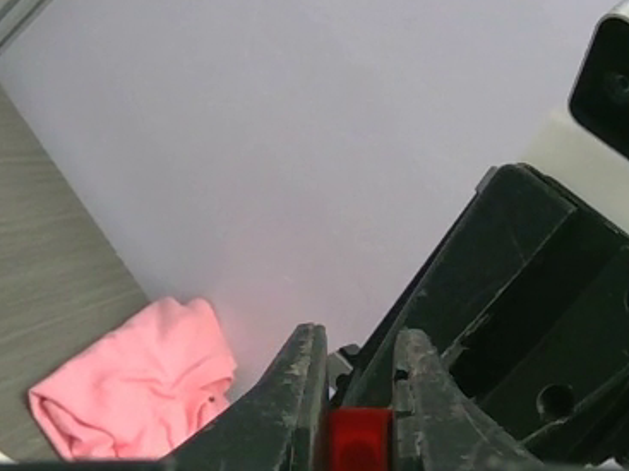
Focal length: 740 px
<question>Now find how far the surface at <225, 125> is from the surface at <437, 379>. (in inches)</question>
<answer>27.8</answer>
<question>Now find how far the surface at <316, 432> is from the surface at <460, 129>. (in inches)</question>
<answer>25.2</answer>
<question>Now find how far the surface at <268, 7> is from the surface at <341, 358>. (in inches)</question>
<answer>23.5</answer>
